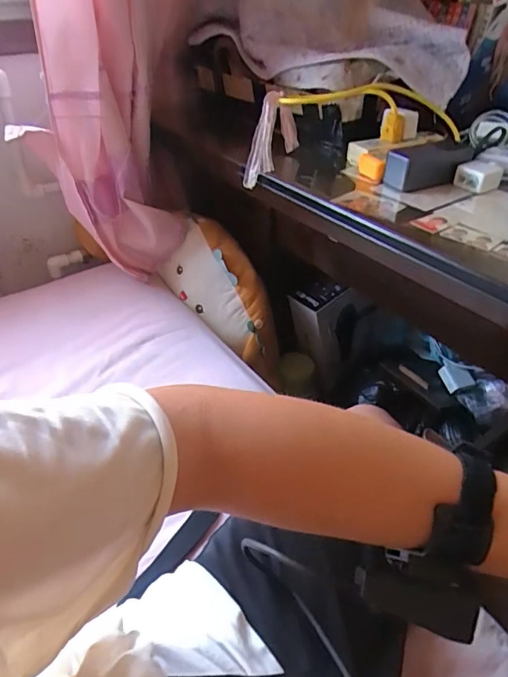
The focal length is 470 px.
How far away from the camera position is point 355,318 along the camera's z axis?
3.718 ft

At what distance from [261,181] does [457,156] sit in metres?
0.303

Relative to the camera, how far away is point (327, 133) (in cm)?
86.7

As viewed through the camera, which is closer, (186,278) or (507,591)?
(507,591)

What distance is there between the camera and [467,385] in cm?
99.6

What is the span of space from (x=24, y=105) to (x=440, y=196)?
2.545 ft

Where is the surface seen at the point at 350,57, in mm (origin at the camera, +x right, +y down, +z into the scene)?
(163, -473, 791)

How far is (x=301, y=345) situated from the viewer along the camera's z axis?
1.105 metres

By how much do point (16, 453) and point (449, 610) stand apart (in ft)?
0.854

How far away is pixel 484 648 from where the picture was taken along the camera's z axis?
46.9 centimetres

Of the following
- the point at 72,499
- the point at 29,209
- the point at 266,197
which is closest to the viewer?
the point at 72,499

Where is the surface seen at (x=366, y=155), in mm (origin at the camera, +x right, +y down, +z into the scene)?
(181, -293, 754)

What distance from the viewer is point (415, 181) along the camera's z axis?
68.9 cm

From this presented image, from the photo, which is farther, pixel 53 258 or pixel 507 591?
pixel 53 258

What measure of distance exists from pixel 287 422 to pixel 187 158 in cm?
107.9

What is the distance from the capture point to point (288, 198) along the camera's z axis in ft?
2.453

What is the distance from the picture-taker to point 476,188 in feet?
2.220

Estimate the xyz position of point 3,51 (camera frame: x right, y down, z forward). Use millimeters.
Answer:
(-500, -572, 937)

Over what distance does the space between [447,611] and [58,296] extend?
0.910 metres

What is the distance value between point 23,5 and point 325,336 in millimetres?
902

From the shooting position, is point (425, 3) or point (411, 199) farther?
point (425, 3)

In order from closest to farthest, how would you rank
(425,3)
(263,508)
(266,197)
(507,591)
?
(263,508), (507,591), (266,197), (425,3)

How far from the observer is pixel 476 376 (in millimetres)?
1000
